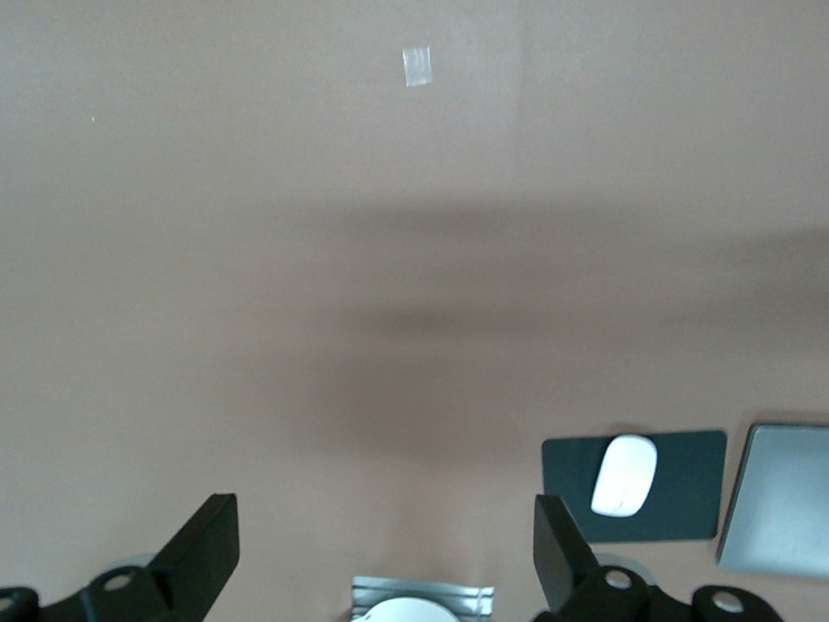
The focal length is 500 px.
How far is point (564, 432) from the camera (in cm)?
58.1
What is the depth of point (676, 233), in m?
0.485
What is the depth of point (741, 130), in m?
0.445
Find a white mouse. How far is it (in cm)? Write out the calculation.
Pixel: (628, 465)
Endpoints: (600, 469), (651, 484)
Apparent span = sqrt((651 - 600)**2 + (484 - 469)**2) = 53 px
True span ~ 6.0 cm
Depth = focal length * true span / apparent span = 500 * 6.0 / 53 = 56.6 cm
